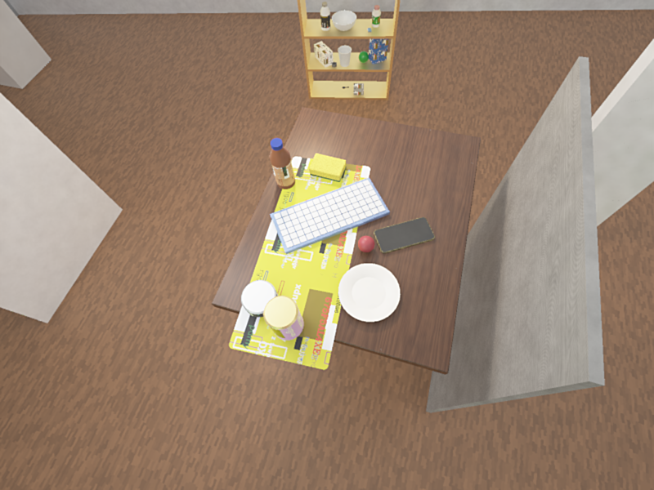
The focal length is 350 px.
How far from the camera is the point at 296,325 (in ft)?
2.463

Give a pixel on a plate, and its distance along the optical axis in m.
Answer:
[369, 292], 0.852 m

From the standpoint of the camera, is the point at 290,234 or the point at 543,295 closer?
the point at 543,295

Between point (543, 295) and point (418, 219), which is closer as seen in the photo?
point (543, 295)

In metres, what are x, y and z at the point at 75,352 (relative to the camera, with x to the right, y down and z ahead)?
(-1.250, 0.534, 1.737)

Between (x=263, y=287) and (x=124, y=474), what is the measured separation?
4.250 feet

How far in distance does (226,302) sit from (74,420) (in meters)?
1.332

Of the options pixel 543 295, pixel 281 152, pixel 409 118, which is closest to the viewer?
pixel 543 295

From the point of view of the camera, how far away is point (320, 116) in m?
1.144

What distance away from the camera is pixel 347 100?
8.053 feet

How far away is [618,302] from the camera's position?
1703 mm

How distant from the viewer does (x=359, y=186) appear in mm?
984

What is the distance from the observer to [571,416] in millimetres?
1491

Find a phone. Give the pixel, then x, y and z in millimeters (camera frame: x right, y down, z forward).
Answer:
[404,235], at (202, -25, 915)

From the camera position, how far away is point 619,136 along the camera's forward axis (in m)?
1.310

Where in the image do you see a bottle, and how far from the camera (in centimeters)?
(282, 165), 92.2 centimeters

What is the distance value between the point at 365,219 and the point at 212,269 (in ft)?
4.027

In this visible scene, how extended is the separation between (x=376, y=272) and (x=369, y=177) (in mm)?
294

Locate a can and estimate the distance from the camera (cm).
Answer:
(257, 296), 83.1 cm

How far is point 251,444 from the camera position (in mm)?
1509

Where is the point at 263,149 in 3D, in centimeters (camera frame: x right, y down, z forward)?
(-41.4, -62.3, 228.4)
